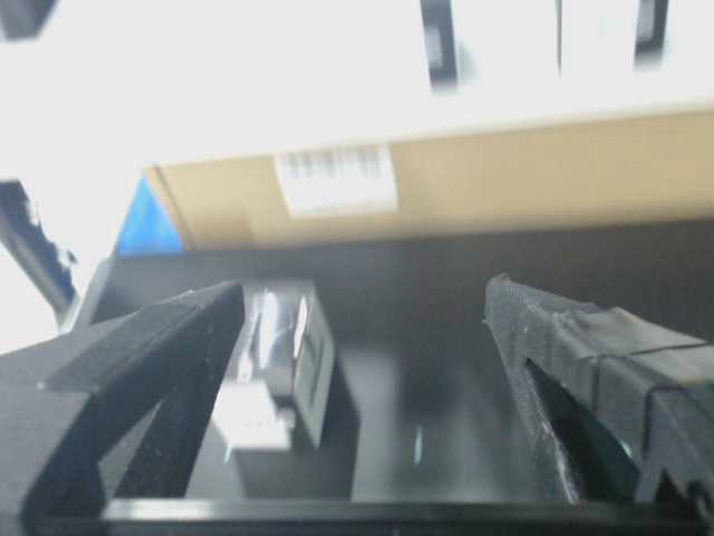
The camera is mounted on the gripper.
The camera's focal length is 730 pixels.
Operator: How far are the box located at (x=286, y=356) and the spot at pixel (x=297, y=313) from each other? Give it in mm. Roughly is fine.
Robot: 25 millimetres
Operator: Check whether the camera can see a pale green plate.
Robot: no
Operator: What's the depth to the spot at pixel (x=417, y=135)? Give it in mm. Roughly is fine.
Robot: 389 millimetres
